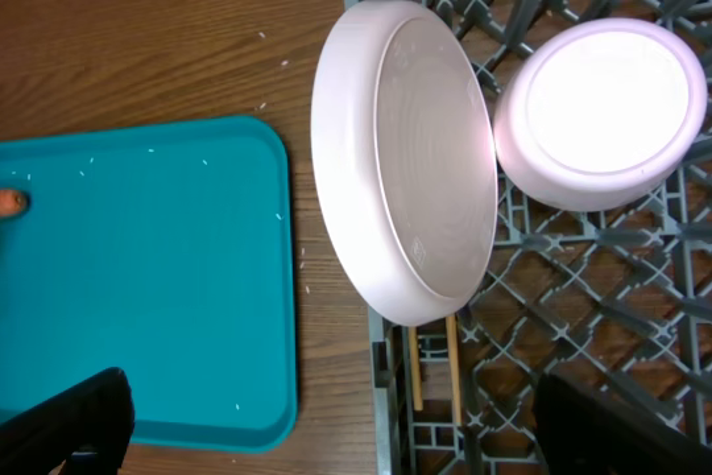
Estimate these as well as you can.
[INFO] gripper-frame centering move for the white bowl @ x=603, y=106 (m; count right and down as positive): (0.149, -0.038)
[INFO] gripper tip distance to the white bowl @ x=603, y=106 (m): 0.233
